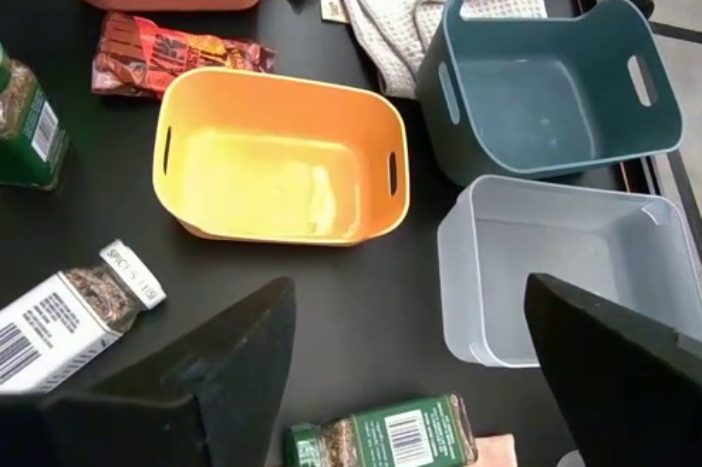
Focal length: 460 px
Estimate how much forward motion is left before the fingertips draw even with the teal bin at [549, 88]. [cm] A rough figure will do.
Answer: 37
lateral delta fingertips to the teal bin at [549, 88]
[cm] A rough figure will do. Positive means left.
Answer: -17
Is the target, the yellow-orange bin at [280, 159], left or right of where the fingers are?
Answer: left
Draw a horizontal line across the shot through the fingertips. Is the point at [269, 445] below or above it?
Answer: below
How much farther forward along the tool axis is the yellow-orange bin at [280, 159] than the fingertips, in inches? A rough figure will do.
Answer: 10
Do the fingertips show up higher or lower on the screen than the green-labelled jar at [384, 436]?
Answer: higher
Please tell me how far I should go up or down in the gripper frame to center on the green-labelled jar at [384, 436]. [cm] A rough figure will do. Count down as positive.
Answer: 15
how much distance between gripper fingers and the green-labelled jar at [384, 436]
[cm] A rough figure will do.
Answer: 18
